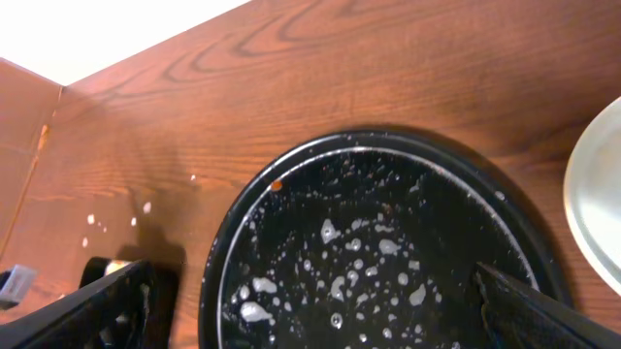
the tray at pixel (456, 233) side relative to gripper (left/right): right
forward reach from the gripper tips to the tray: 0.16 metres
